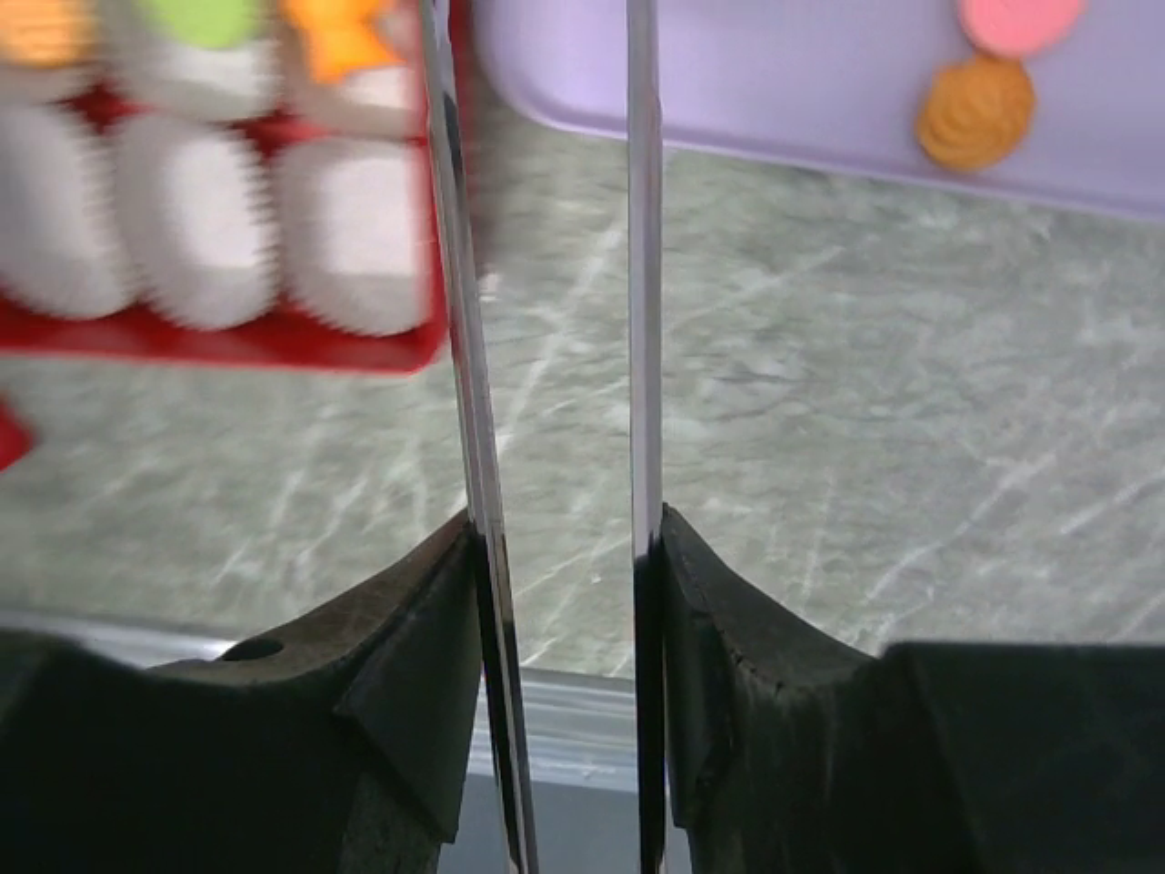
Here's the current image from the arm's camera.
Q: After a vertical flip of this frame, where would the orange swirl cookie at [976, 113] appear: left or right?
A: right
Q: Say someone nudges the orange swirl cookie straight toward the middle of the picture. Would it slide right or left?
A: left
Q: Which image half, left or right, should the arm drop a lid in so it shares a side with the part of the lilac tray at [807, 82]?
A: right
Q: If this image were split down the middle into two tiles, which tile would lack the part of the lilac tray at [807, 82], left or right?
A: left
